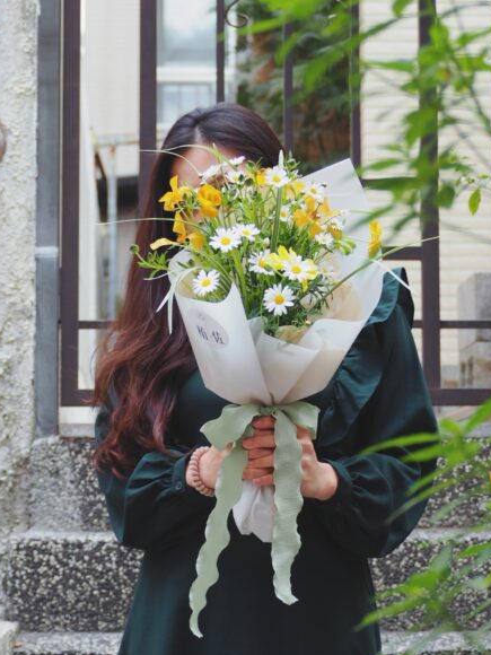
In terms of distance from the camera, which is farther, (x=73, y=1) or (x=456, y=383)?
(x=456, y=383)

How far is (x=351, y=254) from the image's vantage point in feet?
7.02

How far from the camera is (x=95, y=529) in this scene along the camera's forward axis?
3789mm

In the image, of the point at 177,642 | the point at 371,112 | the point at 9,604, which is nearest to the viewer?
the point at 177,642

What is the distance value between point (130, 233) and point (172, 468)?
10.9m

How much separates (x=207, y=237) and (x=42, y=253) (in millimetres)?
1992

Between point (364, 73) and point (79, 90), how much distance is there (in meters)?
3.10

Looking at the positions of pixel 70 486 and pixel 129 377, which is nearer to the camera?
pixel 129 377

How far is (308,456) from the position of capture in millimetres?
2087

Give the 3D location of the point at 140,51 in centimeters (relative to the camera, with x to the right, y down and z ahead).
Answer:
(-36, -95, 425)

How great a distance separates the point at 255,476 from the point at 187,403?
338 millimetres

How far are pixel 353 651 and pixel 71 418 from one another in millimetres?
2592

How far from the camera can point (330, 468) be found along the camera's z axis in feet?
6.95

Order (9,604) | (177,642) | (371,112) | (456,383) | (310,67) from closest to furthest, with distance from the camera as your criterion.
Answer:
(310,67) → (177,642) → (9,604) → (456,383) → (371,112)

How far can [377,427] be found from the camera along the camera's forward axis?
2.26 meters

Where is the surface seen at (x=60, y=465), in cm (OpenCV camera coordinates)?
(-57, 43, 380)

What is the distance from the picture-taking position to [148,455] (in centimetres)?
231

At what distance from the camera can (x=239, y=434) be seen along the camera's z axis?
2049mm

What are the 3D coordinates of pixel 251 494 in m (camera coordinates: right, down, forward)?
(0.01, 0.29, 2.11)

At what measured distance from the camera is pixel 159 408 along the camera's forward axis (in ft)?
7.78

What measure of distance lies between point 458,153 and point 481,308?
82cm

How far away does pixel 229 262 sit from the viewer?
6.66ft

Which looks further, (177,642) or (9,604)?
(9,604)
